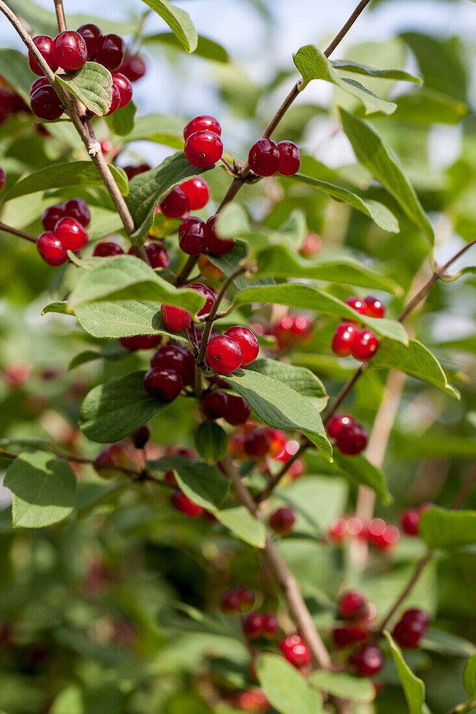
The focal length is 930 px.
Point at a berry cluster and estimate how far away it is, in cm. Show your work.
Position in the image: (63, 230)
Endpoints: (47, 262), (80, 198)
Apparent span = sqrt((80 - 47)^2 + (262 - 198)^2) = 72 px
True span: about 1.7 cm
Distance = focal length * true span / apparent span = 930 * 1.7 / 72 = 22.0 cm
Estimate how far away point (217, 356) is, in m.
0.19
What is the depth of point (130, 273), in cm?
15.9
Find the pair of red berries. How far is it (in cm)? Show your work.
Position in the image: (203, 141)
Endpoints: (203, 114), (203, 168)
Apparent span = 168 - 114 = 54 px
True span: about 1.1 cm
Distance = focal length * true span / apparent span = 930 * 1.1 / 54 = 18.9 cm
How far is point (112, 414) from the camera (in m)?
0.21
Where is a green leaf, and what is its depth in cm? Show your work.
Position in the image: (319, 306)
Endpoints: (243, 290), (404, 330)
Apparent span = sqrt((404 - 243)^2 + (330 - 290)^2) = 166 px
True span: about 3.1 cm
Distance = focal length * true span / apparent span = 930 * 3.1 / 166 = 17.4 cm
